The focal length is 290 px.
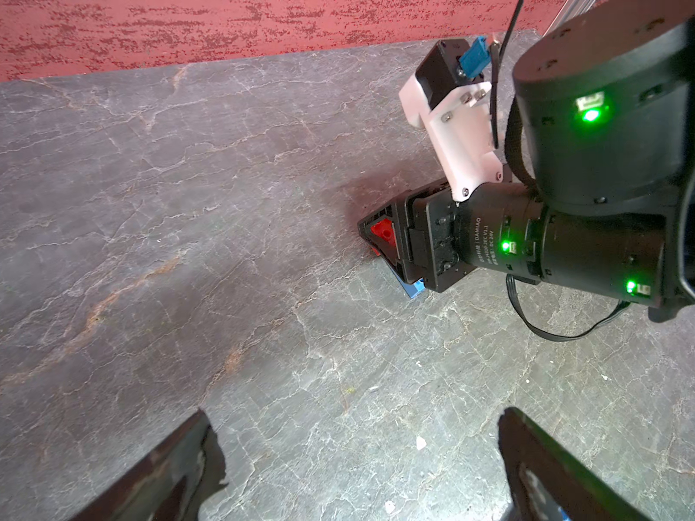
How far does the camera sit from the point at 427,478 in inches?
9.24

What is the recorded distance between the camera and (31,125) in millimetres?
297

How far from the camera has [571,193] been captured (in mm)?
117

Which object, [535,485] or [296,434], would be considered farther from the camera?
[296,434]

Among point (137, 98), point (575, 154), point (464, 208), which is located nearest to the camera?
point (575, 154)

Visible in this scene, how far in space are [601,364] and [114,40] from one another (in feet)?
2.078

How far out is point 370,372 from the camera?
0.260 meters

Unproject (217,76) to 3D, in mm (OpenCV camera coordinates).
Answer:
(-162, -216, 370)

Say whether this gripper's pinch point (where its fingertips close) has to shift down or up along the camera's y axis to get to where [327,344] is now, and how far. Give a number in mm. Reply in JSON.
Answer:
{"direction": "down", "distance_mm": 21}

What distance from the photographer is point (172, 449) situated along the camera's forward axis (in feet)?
0.259

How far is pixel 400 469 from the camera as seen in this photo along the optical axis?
0.234 metres

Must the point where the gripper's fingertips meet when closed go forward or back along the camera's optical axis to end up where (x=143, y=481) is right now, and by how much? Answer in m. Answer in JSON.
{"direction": "back", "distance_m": 0.027}

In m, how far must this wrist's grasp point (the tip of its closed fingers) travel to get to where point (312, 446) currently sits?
0.162

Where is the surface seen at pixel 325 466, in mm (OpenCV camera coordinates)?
(-17, 147, 226)

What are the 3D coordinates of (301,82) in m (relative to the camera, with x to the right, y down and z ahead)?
(-0.061, -0.224, 0.394)

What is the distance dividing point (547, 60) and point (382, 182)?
24.6 centimetres

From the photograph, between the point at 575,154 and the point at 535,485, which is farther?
the point at 575,154

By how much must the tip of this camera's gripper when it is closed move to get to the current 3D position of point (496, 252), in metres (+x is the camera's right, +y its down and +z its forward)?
(0.091, -0.055, 0.085)

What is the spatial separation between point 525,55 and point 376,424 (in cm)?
24.7

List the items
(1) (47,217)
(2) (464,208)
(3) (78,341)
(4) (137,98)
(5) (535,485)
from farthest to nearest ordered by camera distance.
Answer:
(4) (137,98) → (1) (47,217) → (3) (78,341) → (2) (464,208) → (5) (535,485)

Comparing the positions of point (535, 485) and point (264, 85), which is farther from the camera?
point (264, 85)

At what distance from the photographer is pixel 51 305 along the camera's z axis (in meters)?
0.237

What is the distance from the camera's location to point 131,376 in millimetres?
228

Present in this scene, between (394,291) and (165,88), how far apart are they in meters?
0.343

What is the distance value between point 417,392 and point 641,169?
0.710 feet

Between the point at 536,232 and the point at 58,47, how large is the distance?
0.492 m

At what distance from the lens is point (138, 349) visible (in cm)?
23.6
